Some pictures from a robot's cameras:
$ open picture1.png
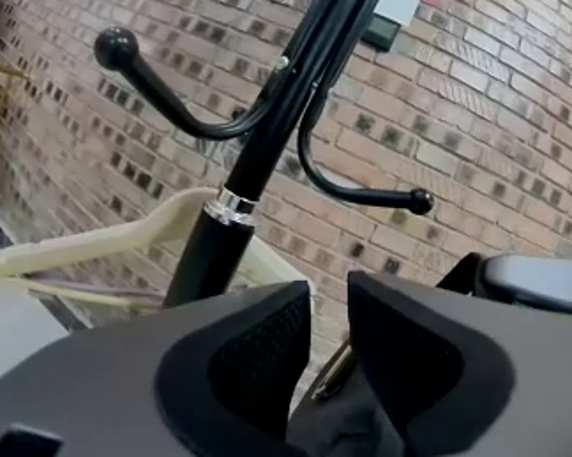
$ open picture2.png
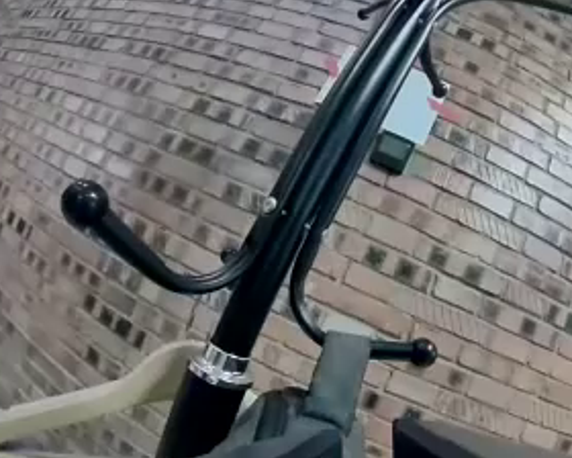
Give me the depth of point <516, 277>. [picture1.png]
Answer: 0.138 m
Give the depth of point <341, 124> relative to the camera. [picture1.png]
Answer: 0.606 m
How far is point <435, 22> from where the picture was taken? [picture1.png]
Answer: 0.489 m
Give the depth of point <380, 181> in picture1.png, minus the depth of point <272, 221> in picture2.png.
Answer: 0.399 m
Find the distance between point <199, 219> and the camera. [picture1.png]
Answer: 0.222 m
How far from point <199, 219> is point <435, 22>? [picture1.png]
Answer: 0.747 m
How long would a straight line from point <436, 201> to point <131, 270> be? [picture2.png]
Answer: 0.755 m
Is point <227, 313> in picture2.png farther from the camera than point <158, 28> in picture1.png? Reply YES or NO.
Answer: NO
